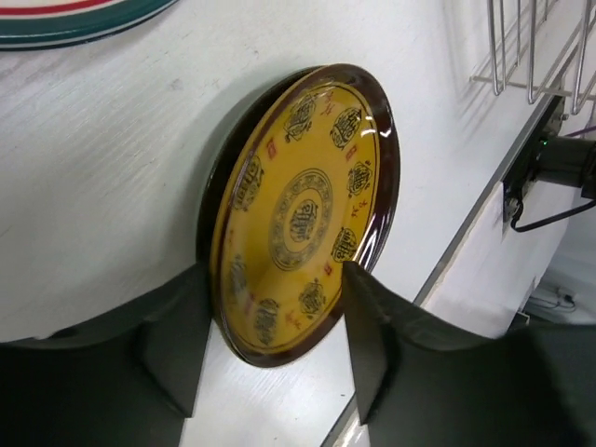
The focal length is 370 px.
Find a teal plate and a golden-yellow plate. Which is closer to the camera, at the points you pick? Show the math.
Teal plate: pixel (54, 23), depth ≈ 8.7 cm
Golden-yellow plate: pixel (309, 197), depth ≈ 19.0 cm
Depths: 8.7 < 19.0
Closer to the camera: teal plate
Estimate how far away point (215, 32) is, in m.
0.143
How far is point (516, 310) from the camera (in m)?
0.791
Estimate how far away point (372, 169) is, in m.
0.220
